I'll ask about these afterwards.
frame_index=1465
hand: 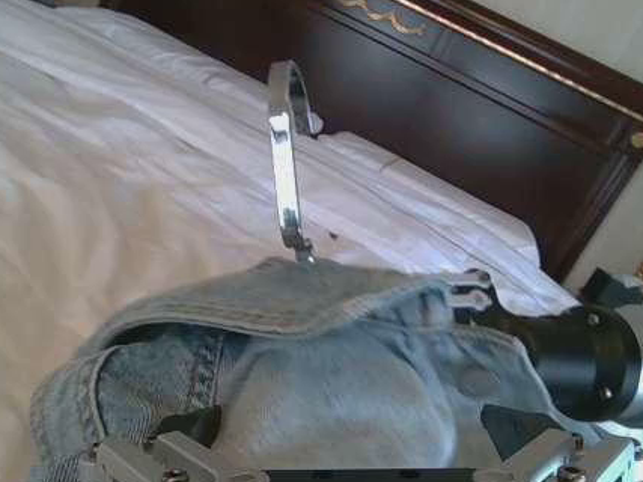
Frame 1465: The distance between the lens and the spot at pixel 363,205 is 107.5 centimetres.
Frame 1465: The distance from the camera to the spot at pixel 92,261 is 54.3 centimetres.
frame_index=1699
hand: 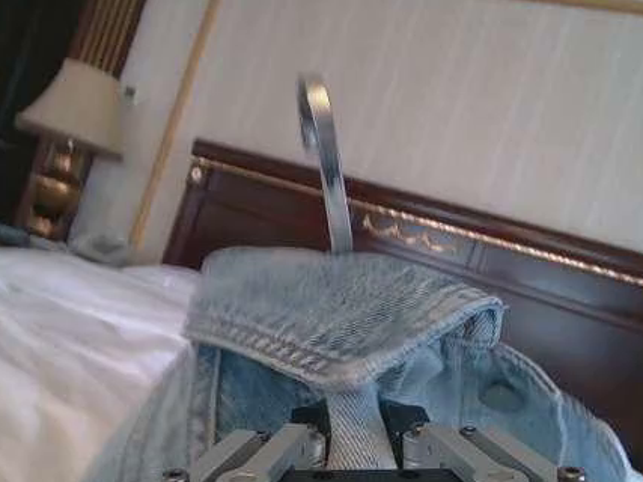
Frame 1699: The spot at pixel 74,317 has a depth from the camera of 112.7 centimetres.
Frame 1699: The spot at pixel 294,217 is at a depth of 224.7 centimetres.
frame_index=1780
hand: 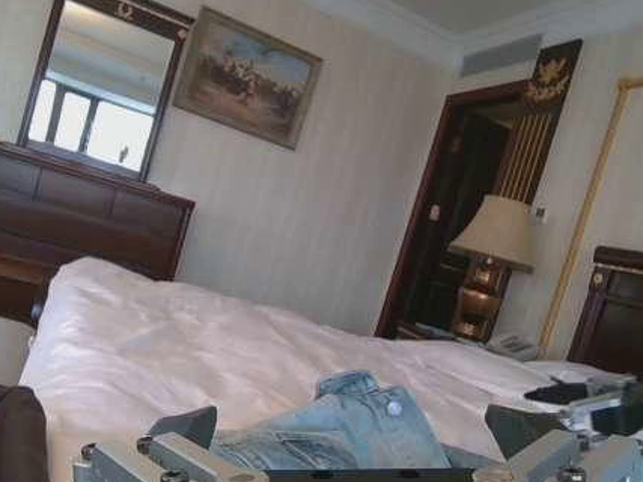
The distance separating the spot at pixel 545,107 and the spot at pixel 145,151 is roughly 226.6 centimetres.
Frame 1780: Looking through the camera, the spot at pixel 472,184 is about 411.1 centimetres away.
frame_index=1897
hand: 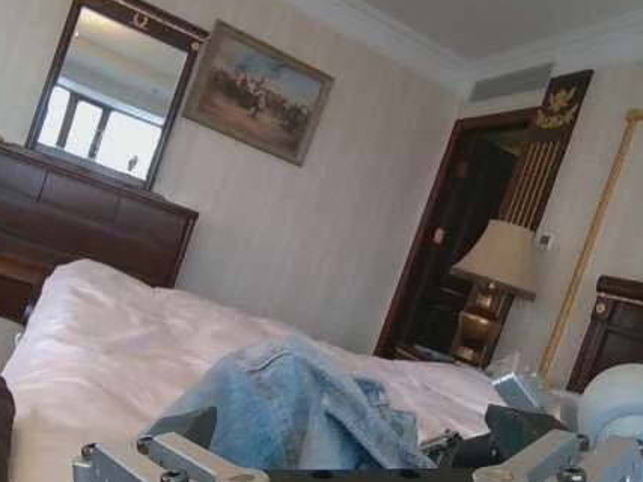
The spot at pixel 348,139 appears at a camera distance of 398.1 centimetres.
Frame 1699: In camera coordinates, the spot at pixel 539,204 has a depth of 196.7 centimetres.
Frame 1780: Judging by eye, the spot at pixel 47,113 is 329.1 centimetres from the camera.
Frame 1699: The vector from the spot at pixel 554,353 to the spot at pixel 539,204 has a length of 49.0 centimetres.
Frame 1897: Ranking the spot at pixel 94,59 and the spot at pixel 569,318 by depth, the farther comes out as the spot at pixel 94,59.
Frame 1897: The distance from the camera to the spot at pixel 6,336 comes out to 133.5 centimetres.
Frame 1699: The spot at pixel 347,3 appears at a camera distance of 237.2 centimetres.
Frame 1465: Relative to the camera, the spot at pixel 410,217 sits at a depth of 114.0 centimetres.
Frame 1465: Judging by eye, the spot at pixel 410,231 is 105.0 centimetres from the camera.
